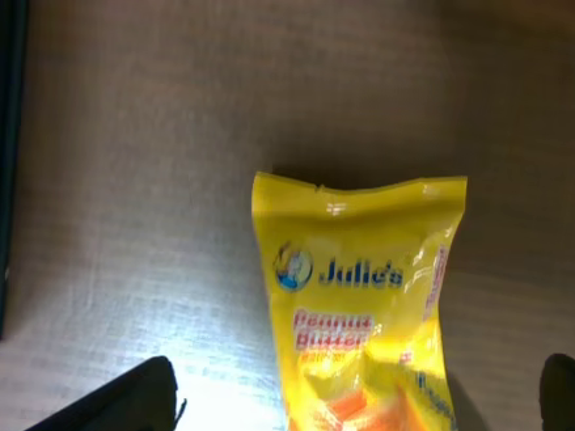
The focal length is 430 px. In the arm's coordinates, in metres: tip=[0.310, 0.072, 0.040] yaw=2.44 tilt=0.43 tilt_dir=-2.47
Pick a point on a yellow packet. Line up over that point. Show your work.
Yellow packet: at (354, 244)
Spot straight below the gripper: (343, 353)
Gap right in the image: about 0.002 m
Gap up in the image: about 0.032 m
Image right, in the arm's axes = (cos(yaw), sin(yaw)) = (cos(2.44), sin(2.44)) = (-0.764, 0.645)
Image up, in the arm's axes = (-sin(yaw), cos(yaw)) = (-0.645, -0.764)
Move = gap right * image right + gap up * image up = 0.002 * (-0.764, 0.645) + 0.032 * (-0.645, -0.764) = (-0.022, -0.023) m
New position = tip + move = (0.310, 0.072) + (-0.022, -0.023) = (0.288, 0.049) m
Length of the move = sqrt((-0.022)^2 + (-0.023)^2) = 0.032 m
Lined up before moving (within 0.02 m)? 0.032 >= 0.02, so no
